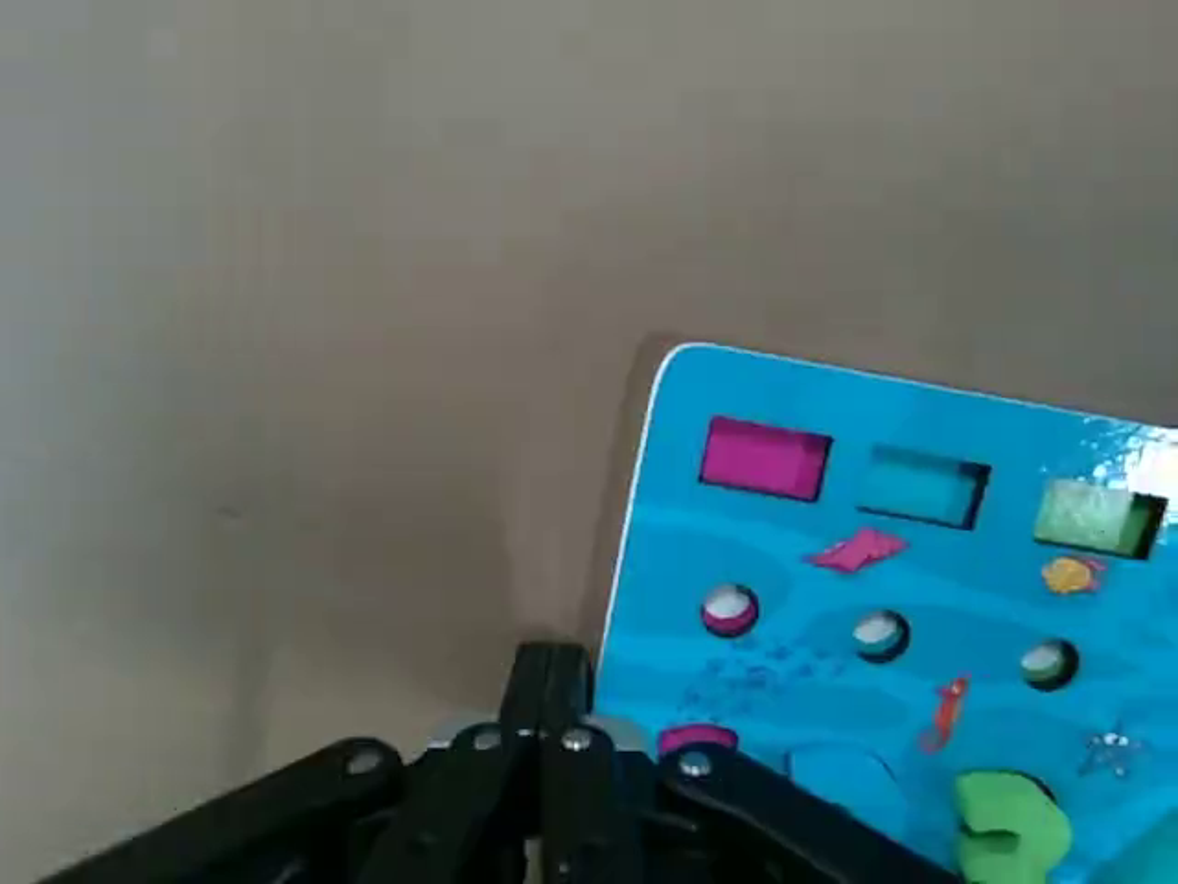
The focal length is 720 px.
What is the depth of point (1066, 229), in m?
0.143
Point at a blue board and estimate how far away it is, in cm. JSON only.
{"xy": [983, 593], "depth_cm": 15.1}
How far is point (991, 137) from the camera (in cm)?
13.8
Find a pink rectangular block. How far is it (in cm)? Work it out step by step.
Pixel: (762, 459)
Opposite edges: (705, 448), (823, 469)
Apparent size = √((823 − 705)² + (469 − 448)²) = 120 px
True size ≈ 2.5 cm
Depth = focal length × true size / apparent size = 720 × 2.5 / 120 = 15.0 cm
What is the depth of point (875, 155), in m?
0.139
